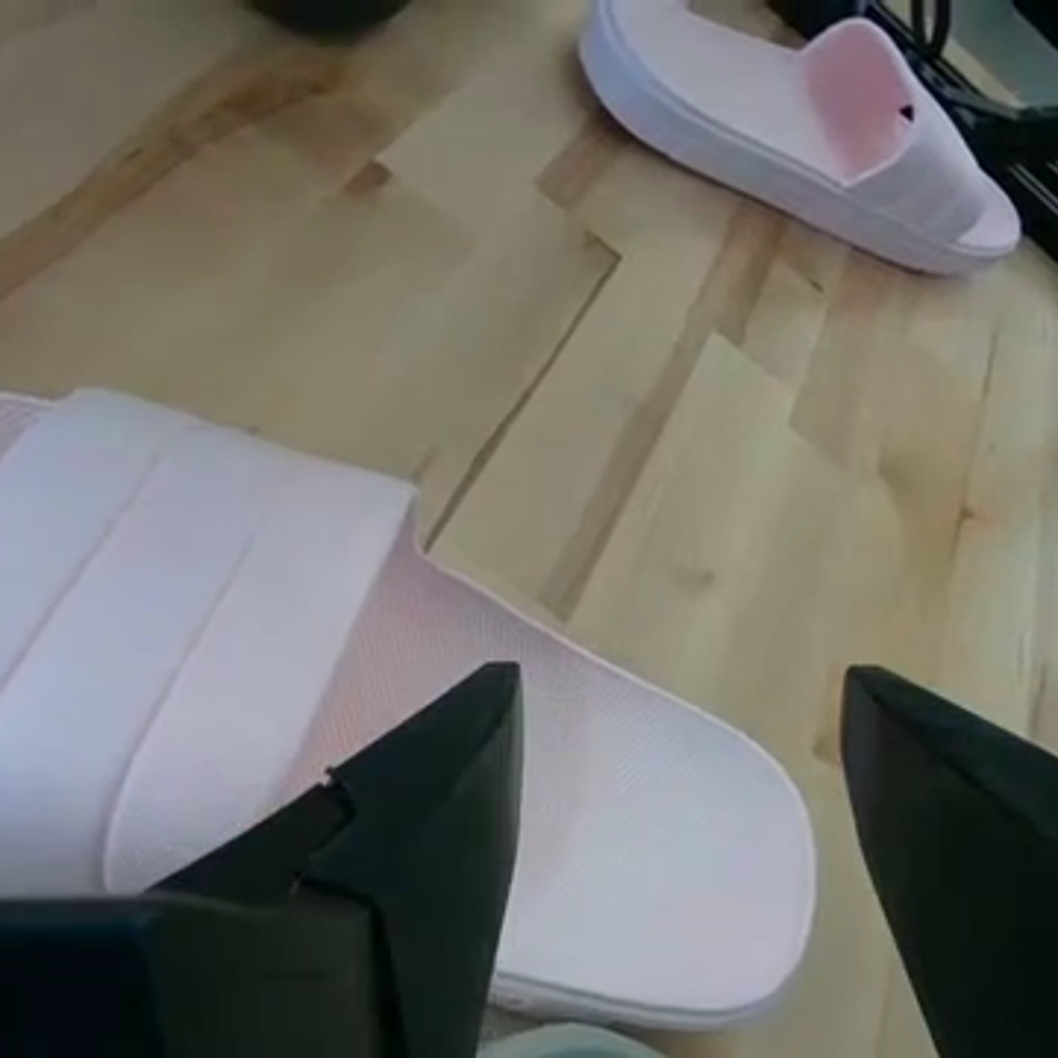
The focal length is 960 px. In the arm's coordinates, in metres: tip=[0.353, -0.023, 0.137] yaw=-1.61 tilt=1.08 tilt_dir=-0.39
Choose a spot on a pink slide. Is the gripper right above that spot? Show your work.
Pink slide: at (154, 706)
Going straight down, the gripper lands at: (311, 938)
Error right in the picture ≈ -0.048 m
Error up in the picture ≈ 0.018 m
Picture right, in the arm's axes = (cos(yaw), sin(yaw)) = (cos(-1.61), sin(-1.61)) = (-0.039, -0.999)
Picture up, in the arm's axes = (-sin(yaw), cos(yaw)) = (0.999, -0.039)
Move = error right × picture right + error up × picture up = -0.048 × (-0.039, -0.999) + 0.018 × (0.999, -0.039) = (0.020, 0.047) m
Goal = tip + move = (0.353, -0.023) + (0.020, 0.047) = (0.373, 0.024) m
Distance to move = √(0.020² + 0.047²) = 0.051 m
Lined up (within 0.02 m)? 0.051 ≥ 0.02, so no
